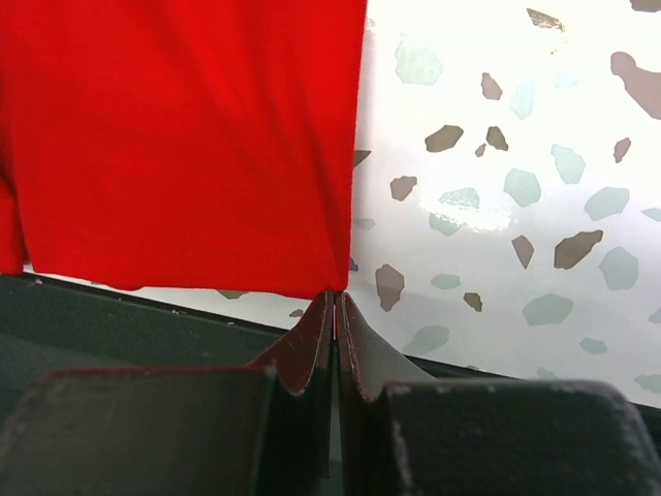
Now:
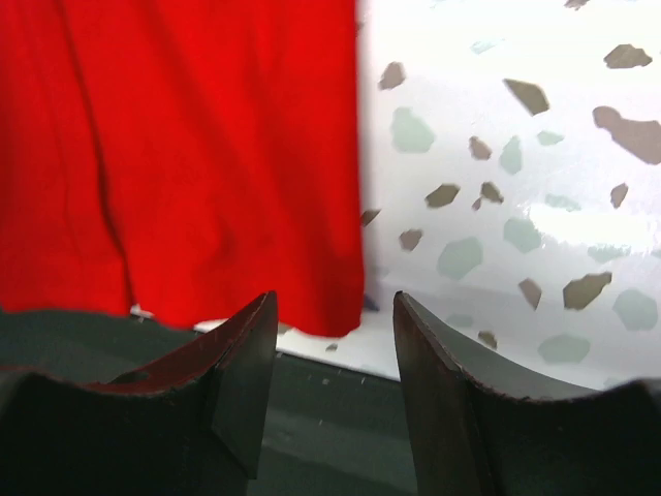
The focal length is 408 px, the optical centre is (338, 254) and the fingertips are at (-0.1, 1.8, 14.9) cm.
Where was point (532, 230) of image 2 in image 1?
[533, 183]
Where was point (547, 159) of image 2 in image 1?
[558, 105]
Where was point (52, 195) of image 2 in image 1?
out of view
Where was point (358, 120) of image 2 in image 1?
[364, 36]
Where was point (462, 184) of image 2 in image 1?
[466, 127]
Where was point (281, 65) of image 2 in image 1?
out of view
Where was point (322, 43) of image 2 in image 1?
out of view
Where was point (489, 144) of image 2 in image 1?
[500, 83]
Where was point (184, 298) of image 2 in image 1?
[122, 257]
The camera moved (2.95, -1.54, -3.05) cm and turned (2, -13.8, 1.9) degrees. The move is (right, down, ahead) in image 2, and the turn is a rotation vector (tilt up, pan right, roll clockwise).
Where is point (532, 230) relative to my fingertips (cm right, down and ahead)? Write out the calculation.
Same point in image 1: (533, 183)
Lens distortion: small
Corrected for the turn = (533, 183) rotated by (-2, 13.8, -1.9) degrees = (668, 178)
Shift in x = 668 - 532 = 136 px
Pixels from centre = 668 - 338 = 330 px
Depth = (focal length * move right - pixels from centre * move ahead) / shift = (408 * 2.95 - 330 * (-3.05)) / 136 = (1203.6 - (-1006.5)) / 136 = 2210.1 / 136 = 16.3 cm
Right of the camera = (x - centre x) * depth / focal length = (532 - 338) * 16.3 / 408 = 7.8 cm
Down from the camera = (y - centre y) * depth / focal length = (230 - 254) * 16.3 / 408 = -1.0 cm
Offset = (right, down, depth) - fingertips = (7.8, -1.0, 16.3) - (-0.1, 1.8, 14.9) = (7.9, -2.8, 1.4) cm
Would the fingertips close on that exact spot? no
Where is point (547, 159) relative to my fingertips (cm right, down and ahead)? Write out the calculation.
Same point in image 1: (558, 105)
Lens distortion: small
Corrected for the turn = (558, 105) rotated by (-2, 13.8, -1.9) degrees = (696, 85)
Shift in x = 696 - 547 = 149 px
Pixels from centre = 696 - 338 = 358 px
Depth = (focal length * move right - pixels from centre * move ahead) / shift = (408 * 2.95 - 358 * (-3.05)) / 149 = (1203.6 - (-1091.9)) / 149 = 2295.5 / 149 = 15.4 cm
Right of the camera = (x - centre x) * depth / focal length = (547 - 338) * 15.4 / 408 = 7.9 cm
Down from the camera = (y - centre y) * depth / focal length = (159 - 254) * 15.4 / 408 = -3.6 cm
Offset = (right, down, depth) - fingertips = (7.9, -3.6, 15.4) - (-0.1, 1.8, 14.9) = (8.0, -5.4, 0.5) cm
Would the fingertips close on that exact spot? no
